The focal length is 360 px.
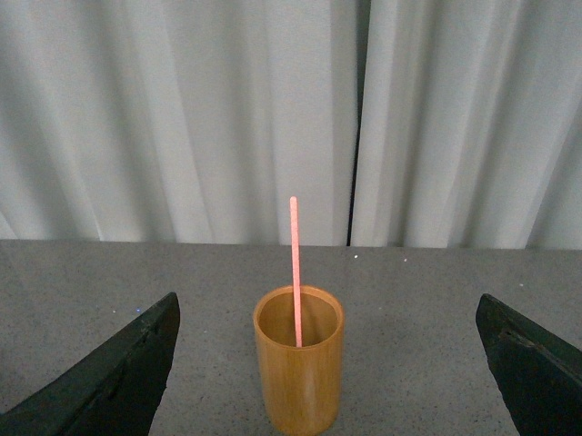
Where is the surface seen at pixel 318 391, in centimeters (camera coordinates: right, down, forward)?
(2.4, 14.9, 31.9)

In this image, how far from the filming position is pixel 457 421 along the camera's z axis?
1.199ft

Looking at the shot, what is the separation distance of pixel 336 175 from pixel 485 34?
269mm

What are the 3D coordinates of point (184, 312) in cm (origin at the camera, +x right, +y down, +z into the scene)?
(-15.1, 12.7, 50.7)

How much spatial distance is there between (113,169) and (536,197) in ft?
2.293

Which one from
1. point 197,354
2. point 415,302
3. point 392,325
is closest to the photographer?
point 197,354

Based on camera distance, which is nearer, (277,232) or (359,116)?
(359,116)

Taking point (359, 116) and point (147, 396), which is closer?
point (147, 396)

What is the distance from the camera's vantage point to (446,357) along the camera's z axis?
1.424ft

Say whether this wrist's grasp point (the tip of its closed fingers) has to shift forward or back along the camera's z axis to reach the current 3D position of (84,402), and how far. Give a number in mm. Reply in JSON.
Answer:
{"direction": "back", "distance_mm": 38}

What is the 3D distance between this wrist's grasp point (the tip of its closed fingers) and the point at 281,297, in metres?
0.255

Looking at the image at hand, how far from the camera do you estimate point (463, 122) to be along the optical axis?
1.702 ft

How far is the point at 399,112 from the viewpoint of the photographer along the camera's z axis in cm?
53.0

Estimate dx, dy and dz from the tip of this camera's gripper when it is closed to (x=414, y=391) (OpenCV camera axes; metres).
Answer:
(0.127, 0.163, 0.296)

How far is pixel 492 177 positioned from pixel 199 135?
1.584 ft

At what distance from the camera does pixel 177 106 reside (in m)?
0.523

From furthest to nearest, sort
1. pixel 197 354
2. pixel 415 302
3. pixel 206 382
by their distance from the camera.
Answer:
pixel 415 302 → pixel 197 354 → pixel 206 382

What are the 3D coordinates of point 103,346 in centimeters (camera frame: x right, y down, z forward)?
(-4.0, 2.6, 7.6)

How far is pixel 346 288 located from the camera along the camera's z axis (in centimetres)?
54.6

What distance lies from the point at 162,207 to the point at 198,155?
0.539ft

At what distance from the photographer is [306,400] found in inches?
12.65

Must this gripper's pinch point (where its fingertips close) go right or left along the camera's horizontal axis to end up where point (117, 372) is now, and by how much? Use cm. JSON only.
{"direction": "left", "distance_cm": 4.2}

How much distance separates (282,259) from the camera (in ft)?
2.005

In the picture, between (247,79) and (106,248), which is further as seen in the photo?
(106,248)

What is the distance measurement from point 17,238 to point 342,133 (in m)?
0.649

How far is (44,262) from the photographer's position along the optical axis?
615 mm

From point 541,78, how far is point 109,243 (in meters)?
0.740
